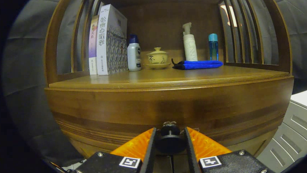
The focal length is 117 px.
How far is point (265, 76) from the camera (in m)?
0.160
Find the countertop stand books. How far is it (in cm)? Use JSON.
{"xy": [108, 40], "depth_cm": 27.4}
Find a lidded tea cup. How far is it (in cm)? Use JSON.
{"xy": [158, 58], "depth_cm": 36.7}
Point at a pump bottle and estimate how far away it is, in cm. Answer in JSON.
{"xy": [190, 44], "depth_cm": 40.1}
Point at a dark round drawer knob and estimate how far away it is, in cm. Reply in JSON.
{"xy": [169, 139], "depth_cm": 11.7}
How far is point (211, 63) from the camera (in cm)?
33.9
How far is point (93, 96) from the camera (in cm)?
14.8
